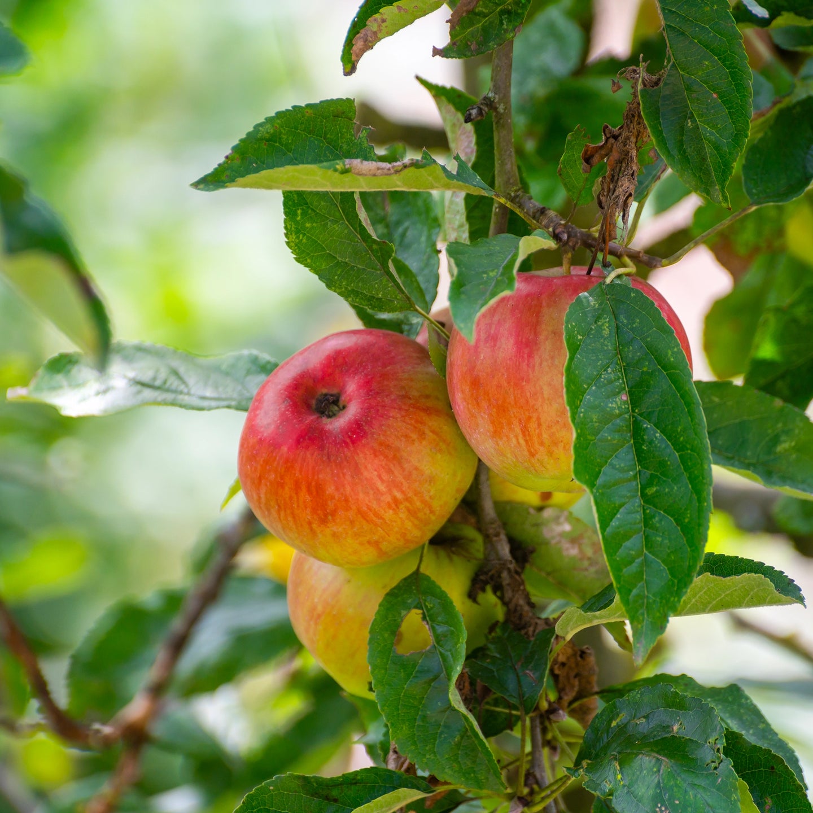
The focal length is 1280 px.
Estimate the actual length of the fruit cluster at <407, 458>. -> The estimated length of the fruit cluster at <407, 458> is 14.4 cm.
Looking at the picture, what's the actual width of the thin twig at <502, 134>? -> For the thin twig at <502, 134>, the width is 0.6 cm.
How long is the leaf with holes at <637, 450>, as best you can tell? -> The longest visible dimension of the leaf with holes at <637, 450> is 10.0 cm.
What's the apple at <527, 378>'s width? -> The estimated width of the apple at <527, 378> is 7.1 cm.
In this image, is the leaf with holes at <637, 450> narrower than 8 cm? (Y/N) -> Y.
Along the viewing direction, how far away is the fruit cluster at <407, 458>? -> From the viewpoint of this photo, the fruit cluster at <407, 458> is 40.2 cm away.
